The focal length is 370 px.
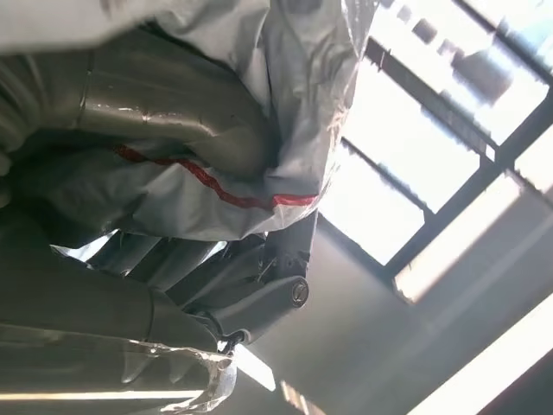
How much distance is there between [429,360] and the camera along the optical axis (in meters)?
2.411

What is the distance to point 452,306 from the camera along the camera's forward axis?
7.878ft

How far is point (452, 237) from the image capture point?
96.38 inches

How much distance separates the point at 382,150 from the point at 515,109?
871 mm

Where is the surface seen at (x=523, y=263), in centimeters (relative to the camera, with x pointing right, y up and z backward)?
(151.8, -34.3, -229.1)

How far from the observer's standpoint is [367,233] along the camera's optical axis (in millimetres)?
2615

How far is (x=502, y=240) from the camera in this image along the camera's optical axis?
7.687 feet

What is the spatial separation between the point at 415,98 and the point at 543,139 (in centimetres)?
83.0

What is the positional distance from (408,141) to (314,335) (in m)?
1.517

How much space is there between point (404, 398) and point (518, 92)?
7.011ft

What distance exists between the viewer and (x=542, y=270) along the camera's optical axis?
2.250m

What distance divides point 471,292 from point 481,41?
166.8 cm

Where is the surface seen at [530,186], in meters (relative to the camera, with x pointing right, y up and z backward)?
(1.571, 0.131, -2.312)

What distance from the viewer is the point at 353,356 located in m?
2.542

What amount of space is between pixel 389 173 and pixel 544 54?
3.892 ft

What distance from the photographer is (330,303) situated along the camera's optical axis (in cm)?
258.0

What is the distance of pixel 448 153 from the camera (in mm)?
2567

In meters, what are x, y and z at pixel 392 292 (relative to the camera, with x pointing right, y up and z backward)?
(0.781, -0.573, -2.504)
